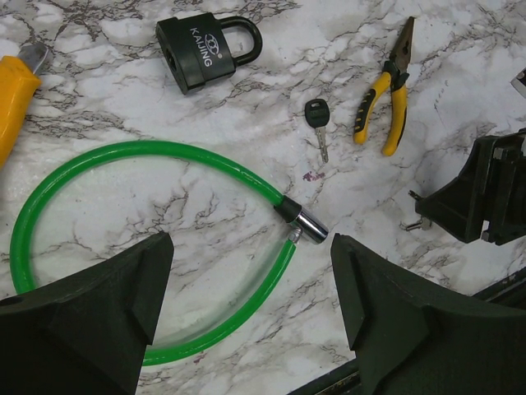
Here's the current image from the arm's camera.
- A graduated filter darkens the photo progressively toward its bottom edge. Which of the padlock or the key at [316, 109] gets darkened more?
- The key
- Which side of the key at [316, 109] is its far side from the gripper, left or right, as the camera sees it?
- Right
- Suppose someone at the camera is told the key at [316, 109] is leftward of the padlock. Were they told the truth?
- No
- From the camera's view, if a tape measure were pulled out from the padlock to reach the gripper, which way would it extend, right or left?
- Right
